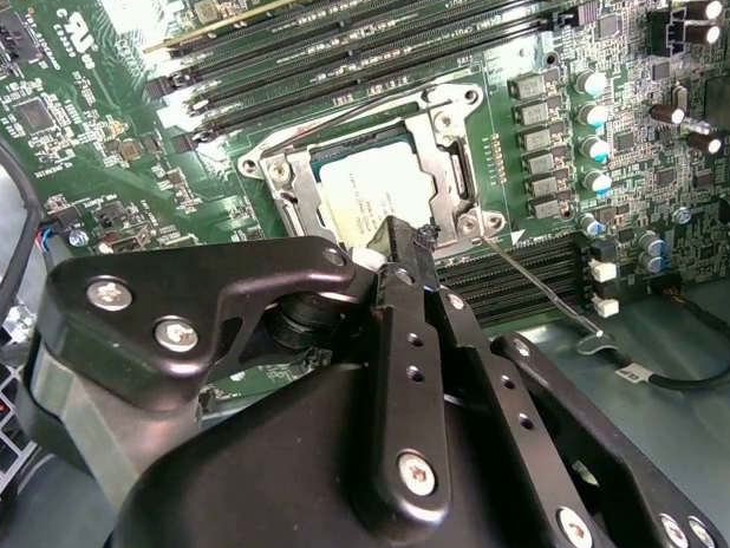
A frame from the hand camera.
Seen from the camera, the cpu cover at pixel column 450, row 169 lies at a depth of 7.5 in.
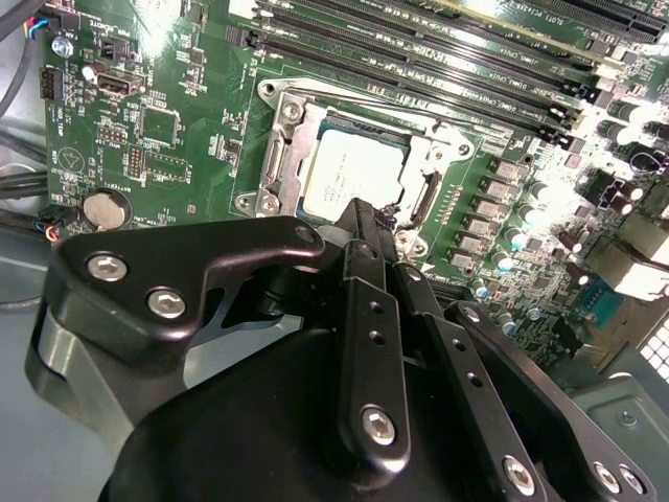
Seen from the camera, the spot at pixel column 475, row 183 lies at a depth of 8.0 in.
